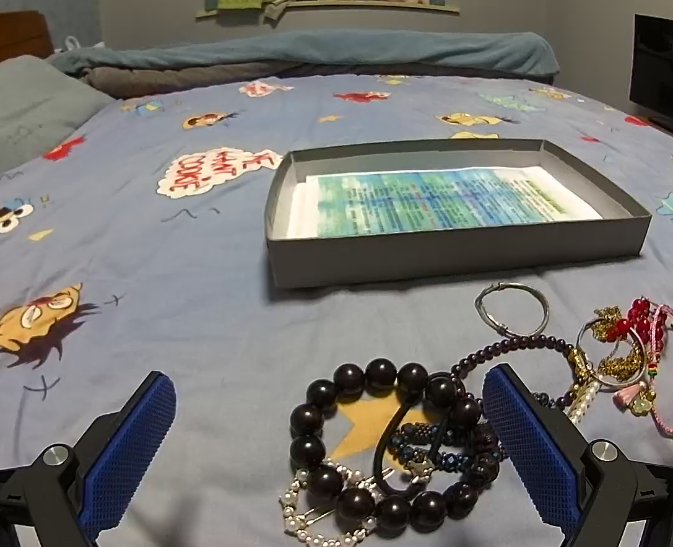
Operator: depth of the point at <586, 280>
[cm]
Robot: 22.3cm
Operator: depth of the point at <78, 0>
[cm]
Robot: 135.1cm
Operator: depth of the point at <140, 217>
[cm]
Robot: 34.0cm
